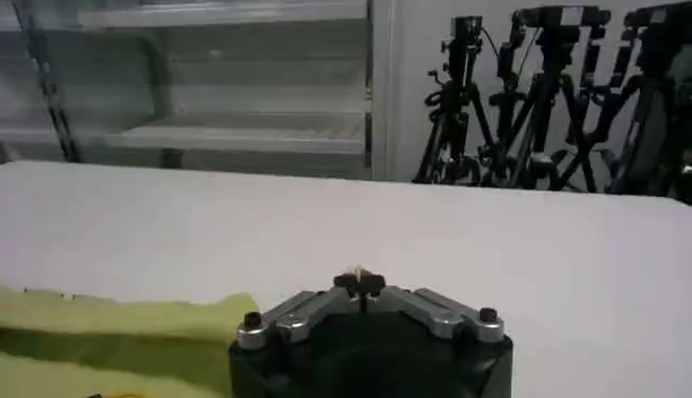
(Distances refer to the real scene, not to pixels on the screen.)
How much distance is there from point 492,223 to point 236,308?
1.064ft

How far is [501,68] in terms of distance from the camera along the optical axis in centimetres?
102.2

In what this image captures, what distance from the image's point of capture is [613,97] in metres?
1.116

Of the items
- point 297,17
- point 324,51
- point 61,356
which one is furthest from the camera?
point 324,51

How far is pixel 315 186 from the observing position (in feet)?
1.912

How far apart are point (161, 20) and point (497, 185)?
3.723ft

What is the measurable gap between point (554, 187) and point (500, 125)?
1.017 ft

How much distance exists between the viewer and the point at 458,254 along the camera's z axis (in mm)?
394

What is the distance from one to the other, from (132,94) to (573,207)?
145.8 cm

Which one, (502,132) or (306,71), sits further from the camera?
(306,71)

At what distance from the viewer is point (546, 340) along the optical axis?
11.03 inches

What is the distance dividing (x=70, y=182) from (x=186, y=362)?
0.535 meters

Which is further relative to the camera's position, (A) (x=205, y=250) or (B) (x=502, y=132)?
(B) (x=502, y=132)

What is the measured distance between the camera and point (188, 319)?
0.303 m

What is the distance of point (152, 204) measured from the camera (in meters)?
0.530

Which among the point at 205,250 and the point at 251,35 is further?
the point at 251,35

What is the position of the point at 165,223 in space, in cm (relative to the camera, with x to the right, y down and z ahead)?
(-24.7, 2.3, 47.7)

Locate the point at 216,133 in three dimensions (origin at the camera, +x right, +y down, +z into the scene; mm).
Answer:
(-442, -239, 1181)

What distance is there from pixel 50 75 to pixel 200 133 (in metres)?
0.431

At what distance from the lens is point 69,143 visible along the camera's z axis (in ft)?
3.633

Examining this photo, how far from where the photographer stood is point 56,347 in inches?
11.00

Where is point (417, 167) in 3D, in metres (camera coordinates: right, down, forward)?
(0.286, -0.164, 1.520)

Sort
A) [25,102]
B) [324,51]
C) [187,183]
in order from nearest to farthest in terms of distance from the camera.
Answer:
[187,183] < [324,51] < [25,102]
